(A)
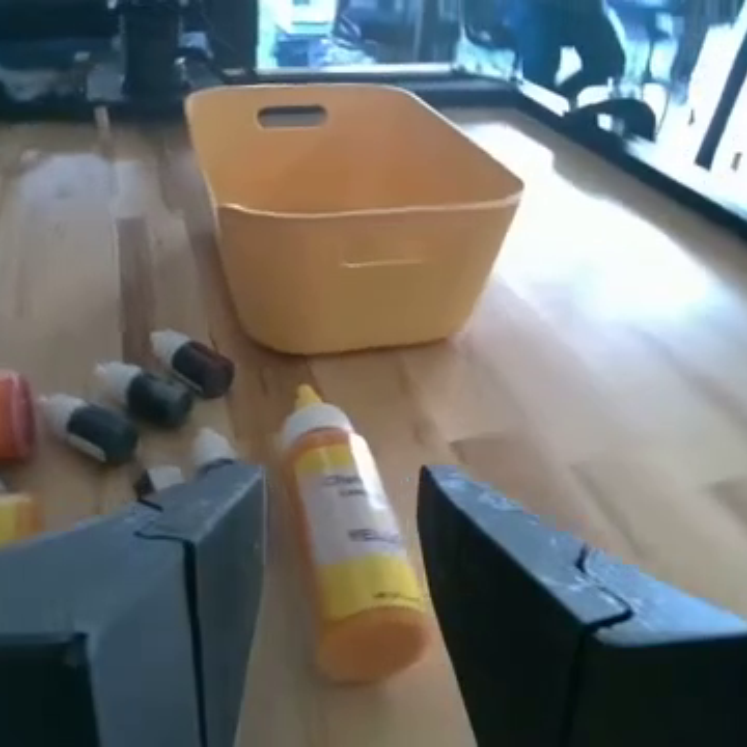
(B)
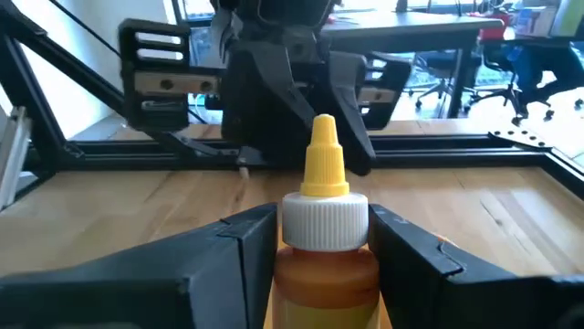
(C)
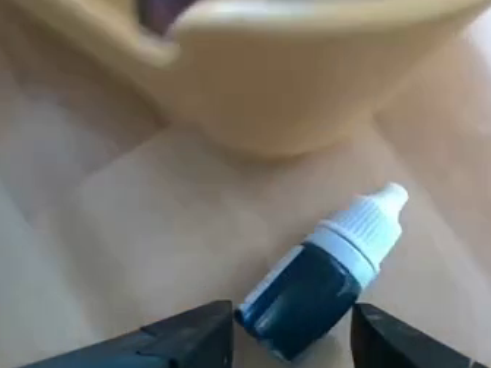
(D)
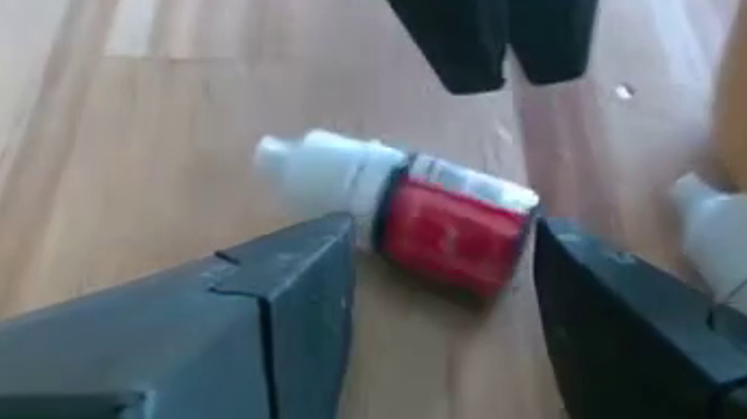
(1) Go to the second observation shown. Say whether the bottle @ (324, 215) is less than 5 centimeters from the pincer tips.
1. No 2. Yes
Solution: 2. Yes
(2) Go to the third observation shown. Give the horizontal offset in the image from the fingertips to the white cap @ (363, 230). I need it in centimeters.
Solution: Right by 1.4 centimeters.
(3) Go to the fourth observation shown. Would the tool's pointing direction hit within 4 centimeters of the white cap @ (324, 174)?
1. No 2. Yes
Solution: 2. Yes
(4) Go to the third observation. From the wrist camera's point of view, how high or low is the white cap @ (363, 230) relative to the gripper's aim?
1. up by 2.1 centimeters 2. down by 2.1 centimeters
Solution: 1. up by 2.1 centimeters
